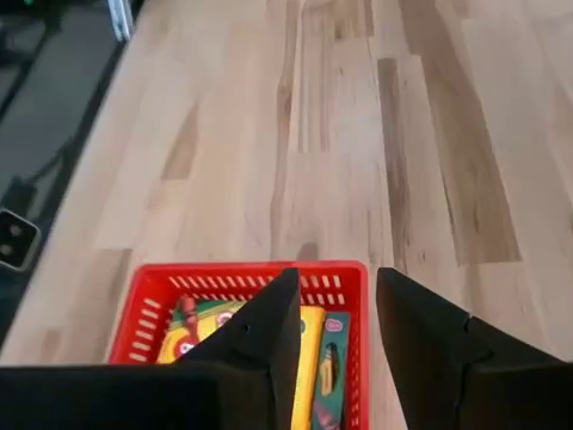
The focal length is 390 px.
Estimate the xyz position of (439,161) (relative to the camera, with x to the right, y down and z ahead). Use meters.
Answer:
(0.129, -0.045, 0.318)

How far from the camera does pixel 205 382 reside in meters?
0.036

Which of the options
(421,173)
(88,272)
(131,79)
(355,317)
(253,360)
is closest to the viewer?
(253,360)

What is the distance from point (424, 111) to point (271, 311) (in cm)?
32.2

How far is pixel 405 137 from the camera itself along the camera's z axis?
13.34 inches

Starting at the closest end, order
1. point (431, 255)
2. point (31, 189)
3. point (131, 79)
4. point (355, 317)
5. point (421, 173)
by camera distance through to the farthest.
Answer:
point (355, 317) → point (431, 255) → point (421, 173) → point (31, 189) → point (131, 79)

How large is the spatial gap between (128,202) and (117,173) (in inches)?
1.66

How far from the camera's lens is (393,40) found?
0.410m

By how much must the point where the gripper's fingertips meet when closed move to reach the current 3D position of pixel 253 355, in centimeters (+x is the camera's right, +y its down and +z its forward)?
(-2.2, 0.3, -4.7)

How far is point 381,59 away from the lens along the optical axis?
0.399 m

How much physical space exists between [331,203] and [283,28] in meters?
0.260

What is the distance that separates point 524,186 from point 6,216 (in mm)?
423

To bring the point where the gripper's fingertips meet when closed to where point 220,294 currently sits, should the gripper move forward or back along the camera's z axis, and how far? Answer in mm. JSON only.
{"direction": "forward", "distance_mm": 155}

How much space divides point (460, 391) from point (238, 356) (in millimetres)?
35

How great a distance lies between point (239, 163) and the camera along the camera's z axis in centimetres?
36.9

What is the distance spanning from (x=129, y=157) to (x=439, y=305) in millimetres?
391

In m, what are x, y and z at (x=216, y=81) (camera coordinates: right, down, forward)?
(-0.077, -0.149, 0.440)

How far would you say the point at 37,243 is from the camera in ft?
1.192

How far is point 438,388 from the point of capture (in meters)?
0.067

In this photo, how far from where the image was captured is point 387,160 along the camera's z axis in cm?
33.1

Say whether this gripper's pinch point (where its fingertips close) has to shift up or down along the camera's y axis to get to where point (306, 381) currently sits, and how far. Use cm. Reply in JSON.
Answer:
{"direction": "down", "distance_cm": 7.5}

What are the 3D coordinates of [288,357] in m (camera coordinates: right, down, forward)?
(0.001, 0.029, 0.078)

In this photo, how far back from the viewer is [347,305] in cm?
24.3

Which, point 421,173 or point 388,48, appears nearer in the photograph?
point 421,173

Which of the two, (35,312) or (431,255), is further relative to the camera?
(35,312)

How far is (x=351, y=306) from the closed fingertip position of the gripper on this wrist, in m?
0.138

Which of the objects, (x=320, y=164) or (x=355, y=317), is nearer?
(x=355, y=317)
